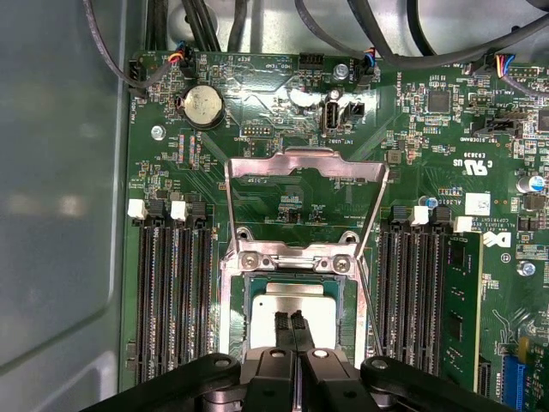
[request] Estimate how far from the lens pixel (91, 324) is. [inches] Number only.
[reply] 6
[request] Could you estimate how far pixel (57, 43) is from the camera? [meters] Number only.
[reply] 0.13
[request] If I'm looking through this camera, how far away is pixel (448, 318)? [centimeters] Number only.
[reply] 17
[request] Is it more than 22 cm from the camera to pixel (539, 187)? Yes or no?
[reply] no
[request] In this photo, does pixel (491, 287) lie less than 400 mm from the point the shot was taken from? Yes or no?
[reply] yes
